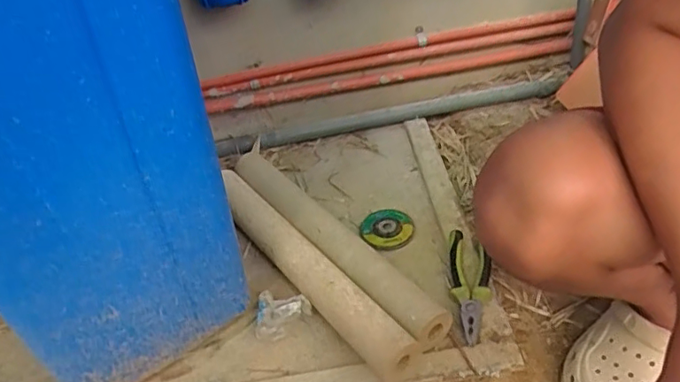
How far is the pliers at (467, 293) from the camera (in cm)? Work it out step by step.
Edges: (463, 233), (465, 341)
True span across the line of sight ≈ 15.2 cm
Apparent span = √((465 - 463)² + (341 - 233)²) = 108 px
Focal length ≈ 540 px
Distance = focal length × true span / apparent span = 540 × 15.2 / 108 = 76.0 cm
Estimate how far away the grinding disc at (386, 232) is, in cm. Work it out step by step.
Edges: (358, 229), (414, 229)
True span across the line of sight ≈ 9.3 cm
Apparent span = 414 - 358 = 56 px
Distance = focal length × true span / apparent span = 540 × 9.3 / 56 = 89.7 cm
